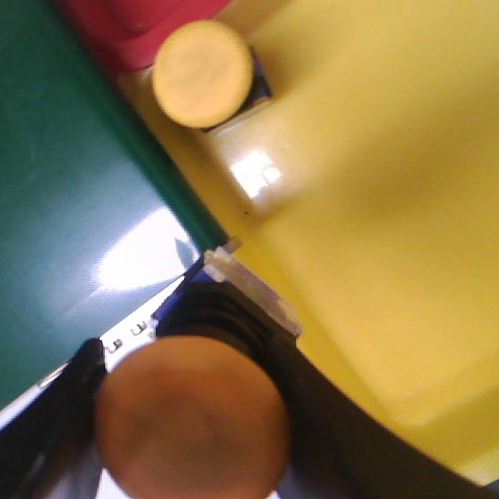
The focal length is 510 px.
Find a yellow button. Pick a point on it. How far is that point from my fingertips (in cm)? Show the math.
Where the fingertips would meet: at (197, 377), depth ≈ 11.7 cm
Yellow button: at (204, 64), depth ≈ 19.3 cm
Forward = object depth − fingertip depth = 19.3 − 11.7 = 7.6 cm
Right of the fingertips ≈ 0.5 cm
Down from the fingertips ≈ -9.7 cm
Total distance = √(forward² + right² + down²) = √(7.6² + 0.5² + (-9.7)²) = 12.3 cm
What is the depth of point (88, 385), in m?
0.092
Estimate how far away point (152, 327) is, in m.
0.234
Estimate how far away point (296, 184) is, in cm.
26.4
